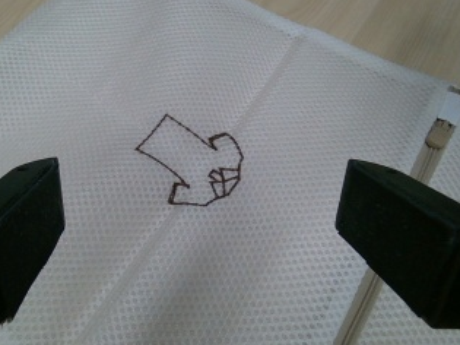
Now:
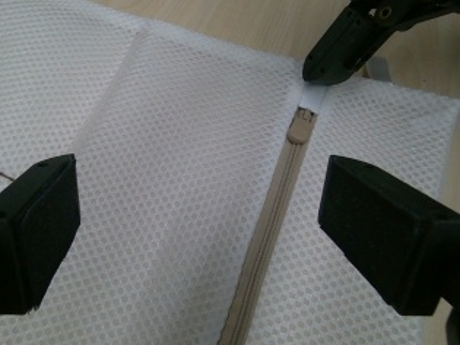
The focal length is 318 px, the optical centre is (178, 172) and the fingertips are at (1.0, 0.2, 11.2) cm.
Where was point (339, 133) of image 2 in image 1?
out of view
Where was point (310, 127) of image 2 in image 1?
[448, 136]
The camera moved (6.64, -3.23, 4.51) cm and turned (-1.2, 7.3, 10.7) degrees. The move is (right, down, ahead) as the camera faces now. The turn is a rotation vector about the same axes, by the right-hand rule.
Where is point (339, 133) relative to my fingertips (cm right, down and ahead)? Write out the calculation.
Same point in image 1: out of view, so can't triangulate
Estimated depth ≈ 18.3 cm
Right of the camera = (x − centre x) × depth / focal length = (339 − 178) × 18.3 / 318 = 9.3 cm
Down from the camera = (y − centre y) × depth / focal length = (133 − 172) × 18.3 / 318 = -2.2 cm
Offset = (right, down, depth) − fingertips = (9.3, -2.2, 18.3) − (1.0, 0.2, 11.2) = (8.3, -2.4, 7.1) cm
Between the fingers? no
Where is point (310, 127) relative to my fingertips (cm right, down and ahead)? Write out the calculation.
Same point in image 1: (448, 136)
Lens distortion: small
Without the rotation = (448, 136) rotated by (1.2, -7.3, -10.7) degrees = (375, 91)
Disparity in x = 375 − 310 = 65 px
Pixels from centre = 375 − 178 = 197 px
Depth = (focal length × move right − pixels from centre × move ahead) / disparity = (318 × 6.64 − 197 × 4.51) / 65 = (2111.52 − 888.47) / 65 = 1223.05 / 65 = 18.8 cm
Right of the camera = (x − centre x) × depth / focal length = (310 − 178) × 18.8 / 318 = 7.8 cm
Down from the camera = (y − centre y) × depth / focal length = (127 − 172) × 18.8 / 318 = -2.7 cm
Offset = (right, down, depth) − fingertips = (7.8, -2.7, 18.8) − (1.0, 0.2, 11.2) = (6.8, -2.9, 7.6) cm
Between the fingers? no
